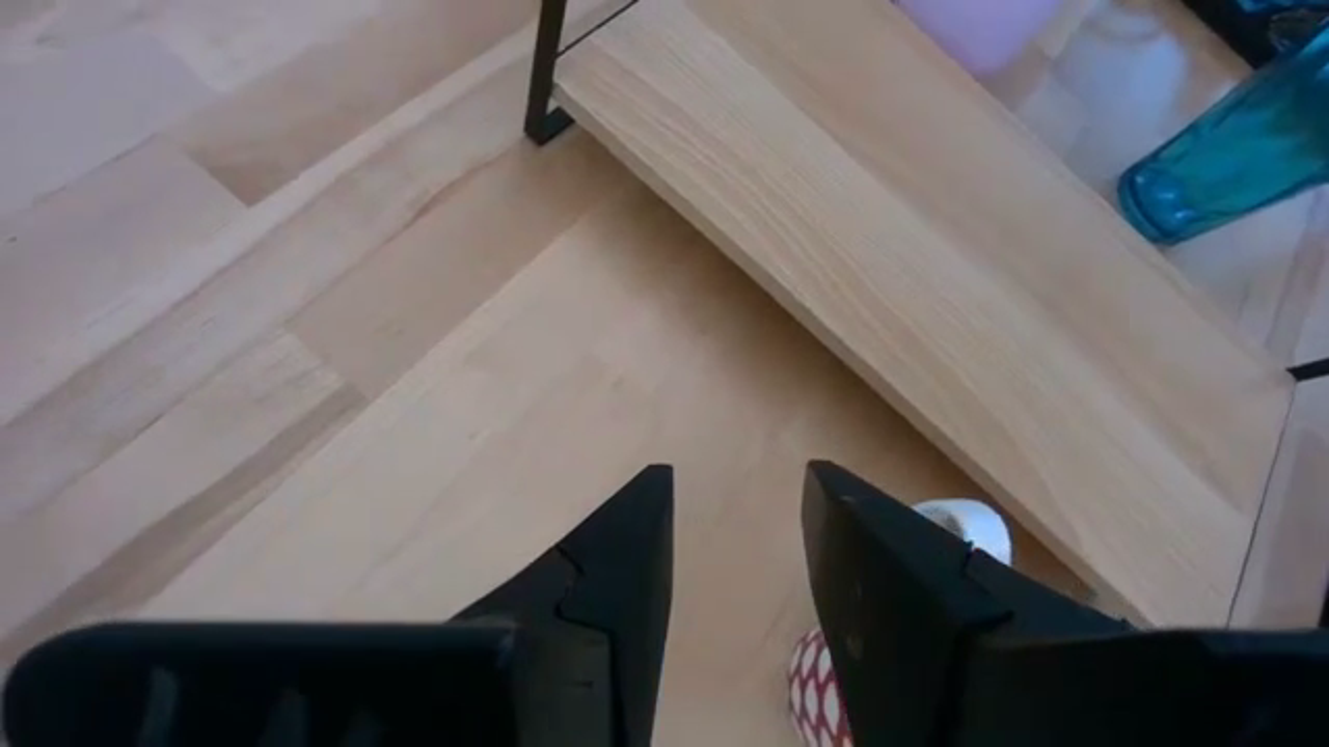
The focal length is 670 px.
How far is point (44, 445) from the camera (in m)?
0.224
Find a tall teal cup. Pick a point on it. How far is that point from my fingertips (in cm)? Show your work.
Where the fingertips would meet: at (732, 498), depth ≈ 11.0 cm
Tall teal cup: at (1242, 158), depth ≈ 39.5 cm
Forward = object depth − fingertip depth = 39.5 − 11.0 = 28.5 cm
Right of the fingertips ≈ 33.0 cm
Down from the fingertips ≈ -15.1 cm
Distance = √(forward² + right² + down²) = √(28.5² + 33.0² + (-15.1)²) = 46.1 cm
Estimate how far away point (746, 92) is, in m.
0.319
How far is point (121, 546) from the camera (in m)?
0.221
